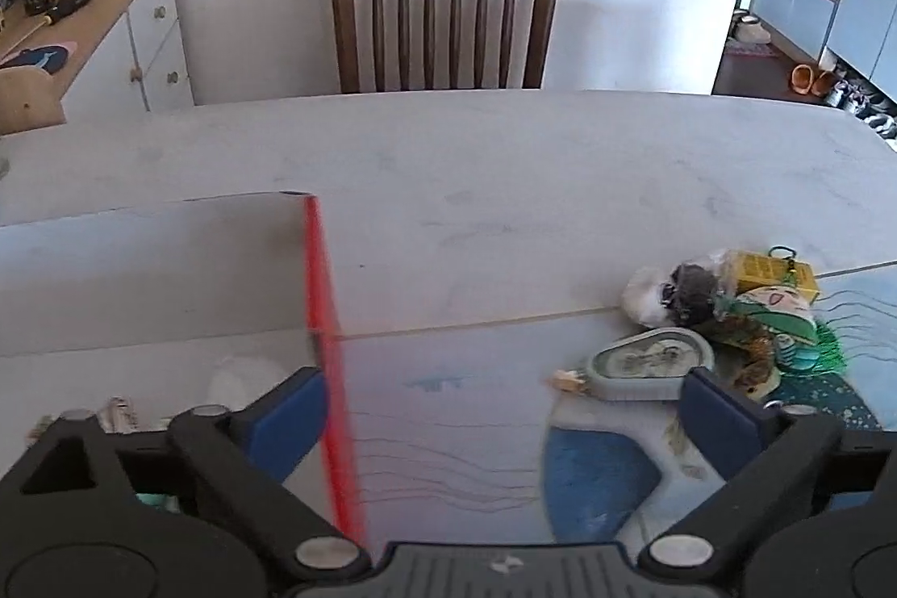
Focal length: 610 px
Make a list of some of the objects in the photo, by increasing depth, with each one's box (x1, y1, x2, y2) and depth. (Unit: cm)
yellow box: [730, 252, 820, 303], 41.7 cm
white cabinet: [62, 15, 147, 123], 70.4 cm
white cabinet: [144, 24, 195, 114], 99.0 cm

